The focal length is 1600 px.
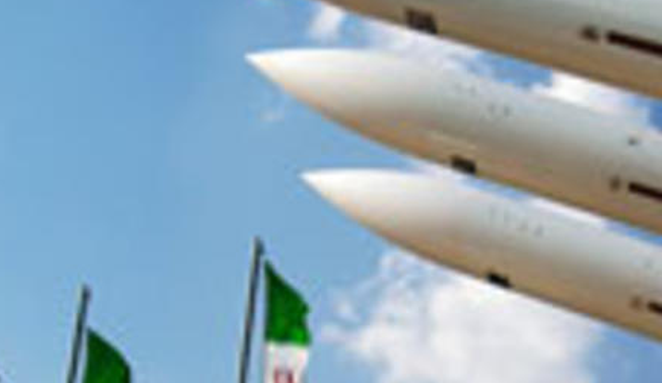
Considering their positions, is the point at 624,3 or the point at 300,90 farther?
the point at 300,90

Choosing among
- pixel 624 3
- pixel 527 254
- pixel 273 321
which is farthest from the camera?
pixel 273 321

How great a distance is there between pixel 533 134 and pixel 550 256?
1287 mm

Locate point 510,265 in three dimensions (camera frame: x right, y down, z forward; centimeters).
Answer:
(165, 68, 1459)

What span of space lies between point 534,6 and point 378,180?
4129mm

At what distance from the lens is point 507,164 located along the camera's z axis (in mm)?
13738

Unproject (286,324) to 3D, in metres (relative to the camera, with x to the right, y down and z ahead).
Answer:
(-0.49, 1.49, 17.81)

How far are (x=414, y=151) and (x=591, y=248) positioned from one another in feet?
5.90

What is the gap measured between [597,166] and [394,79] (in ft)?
6.80

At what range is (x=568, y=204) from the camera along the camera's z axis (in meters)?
13.9

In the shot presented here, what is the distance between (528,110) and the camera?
13789mm

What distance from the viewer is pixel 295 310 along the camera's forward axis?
17939 millimetres

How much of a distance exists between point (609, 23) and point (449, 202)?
335 centimetres

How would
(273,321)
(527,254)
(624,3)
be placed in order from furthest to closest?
(273,321), (527,254), (624,3)

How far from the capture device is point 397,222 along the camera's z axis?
15407 mm

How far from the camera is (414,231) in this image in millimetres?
15196

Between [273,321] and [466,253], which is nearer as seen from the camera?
[466,253]

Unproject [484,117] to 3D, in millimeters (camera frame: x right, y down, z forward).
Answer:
(1333, -639, 13865)

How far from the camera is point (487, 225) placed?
580 inches

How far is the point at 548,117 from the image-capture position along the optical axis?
13.7 m

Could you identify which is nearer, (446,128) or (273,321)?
(446,128)

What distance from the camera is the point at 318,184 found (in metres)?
16.5

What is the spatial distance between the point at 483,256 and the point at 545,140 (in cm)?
157
